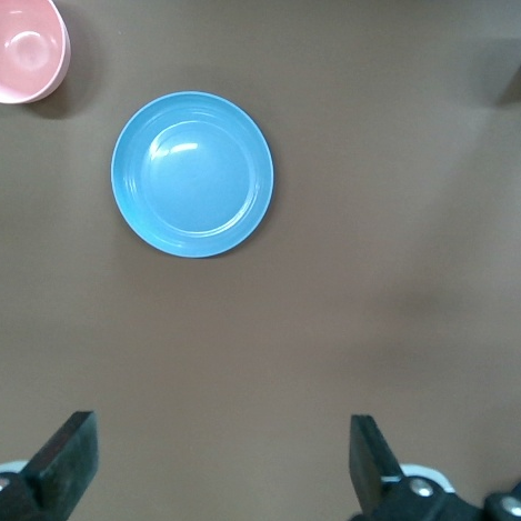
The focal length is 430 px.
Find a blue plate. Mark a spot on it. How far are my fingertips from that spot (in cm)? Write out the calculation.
Where the fingertips would meet: at (227, 424), depth ≈ 16.4 cm
Blue plate: at (192, 163), depth ≈ 53.9 cm
Ahead = object depth − fingertip depth = 53.9 − 16.4 = 37.5 cm
Right of the fingertips ≈ -6.9 cm
Down from the fingertips ≈ -19.1 cm
Straight-line distance = √(ahead² + right² + down²) = √(37.5² + (-6.9)² + (-19.1)²) = 42.6 cm
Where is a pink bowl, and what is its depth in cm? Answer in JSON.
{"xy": [7, 47], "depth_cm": 51.6}
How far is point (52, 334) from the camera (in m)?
0.587
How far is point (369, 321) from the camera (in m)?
0.574
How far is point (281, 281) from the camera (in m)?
0.567
